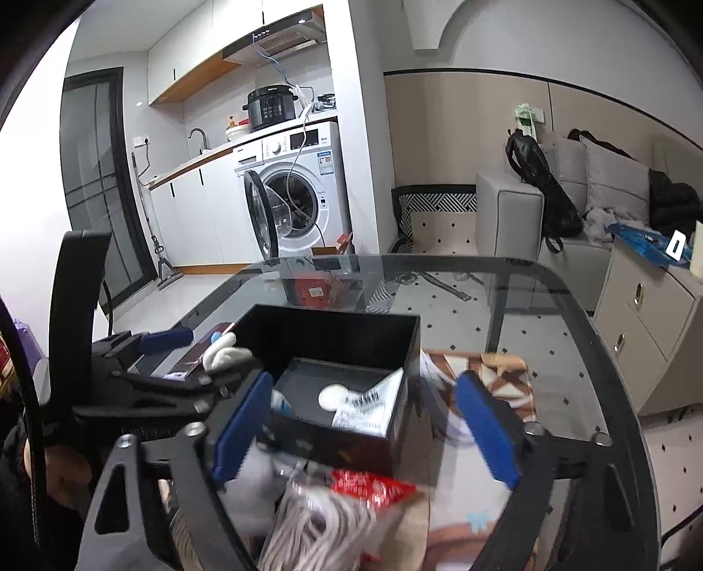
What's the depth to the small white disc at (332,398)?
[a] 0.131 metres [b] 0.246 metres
b
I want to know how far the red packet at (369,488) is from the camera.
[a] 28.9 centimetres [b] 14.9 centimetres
b
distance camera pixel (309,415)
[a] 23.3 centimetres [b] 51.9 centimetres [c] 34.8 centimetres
a
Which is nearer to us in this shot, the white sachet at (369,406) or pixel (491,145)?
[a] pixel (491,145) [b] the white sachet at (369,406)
b
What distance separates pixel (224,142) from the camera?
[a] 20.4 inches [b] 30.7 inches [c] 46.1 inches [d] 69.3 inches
d
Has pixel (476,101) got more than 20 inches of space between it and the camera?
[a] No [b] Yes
b
